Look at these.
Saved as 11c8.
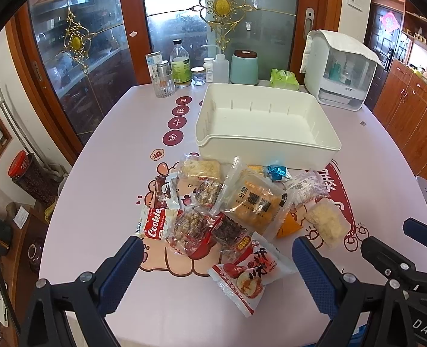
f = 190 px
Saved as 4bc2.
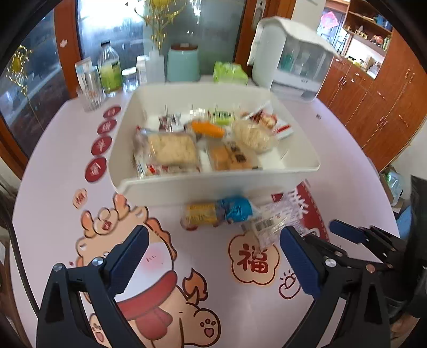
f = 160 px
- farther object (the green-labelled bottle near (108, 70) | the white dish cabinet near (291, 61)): the white dish cabinet
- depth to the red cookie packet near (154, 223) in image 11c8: 0.313 metres
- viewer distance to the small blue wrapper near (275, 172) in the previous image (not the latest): 0.341 metres
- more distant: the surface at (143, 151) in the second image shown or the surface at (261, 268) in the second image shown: the surface at (143, 151) in the second image shown
